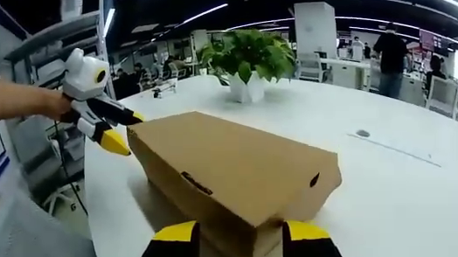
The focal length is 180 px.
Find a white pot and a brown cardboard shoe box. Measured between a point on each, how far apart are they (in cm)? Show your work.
White pot: at (249, 93), depth ≈ 69.7 cm
Brown cardboard shoe box: at (237, 178), depth ≈ 13.5 cm
Offset in the image plane ≈ 22.3 cm
Depth offset = 69.7 - 13.5 = 56.2 cm
Distance = sqrt(offset in the image plane^2 + depth offset^2) = sqrt(22.3^2 + 56.2^2) = 60.5 cm
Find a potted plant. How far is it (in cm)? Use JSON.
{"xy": [249, 56], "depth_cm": 59.1}
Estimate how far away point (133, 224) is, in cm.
23.6
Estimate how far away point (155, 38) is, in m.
5.339
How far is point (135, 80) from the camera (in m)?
2.450
